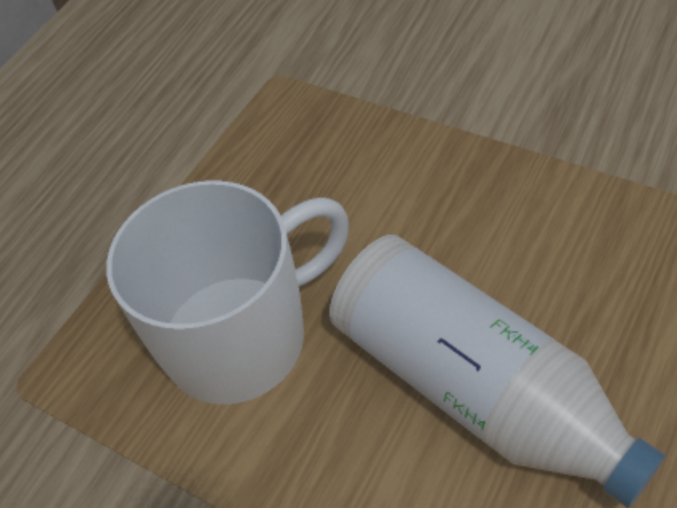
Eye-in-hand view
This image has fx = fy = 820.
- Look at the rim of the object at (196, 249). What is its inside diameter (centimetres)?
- 8.7cm
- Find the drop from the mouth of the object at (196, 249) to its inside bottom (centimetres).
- 8.4cm
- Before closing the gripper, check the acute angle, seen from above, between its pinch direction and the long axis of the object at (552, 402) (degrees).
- 44°
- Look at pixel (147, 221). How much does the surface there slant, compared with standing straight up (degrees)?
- 1°
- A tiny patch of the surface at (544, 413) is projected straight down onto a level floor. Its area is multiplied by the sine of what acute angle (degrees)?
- 52°
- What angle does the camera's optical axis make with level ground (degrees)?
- 53°
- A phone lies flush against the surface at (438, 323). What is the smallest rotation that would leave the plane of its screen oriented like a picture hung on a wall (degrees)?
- 72°
